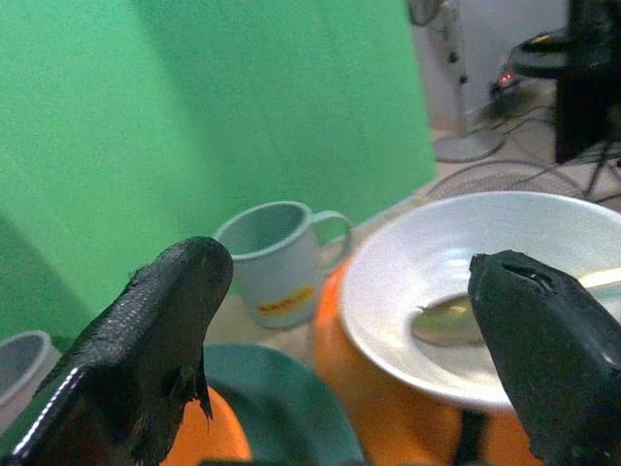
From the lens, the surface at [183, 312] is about 7.4cm away.
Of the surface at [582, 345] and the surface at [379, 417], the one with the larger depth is the surface at [379, 417].
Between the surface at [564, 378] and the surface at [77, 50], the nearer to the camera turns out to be the surface at [564, 378].
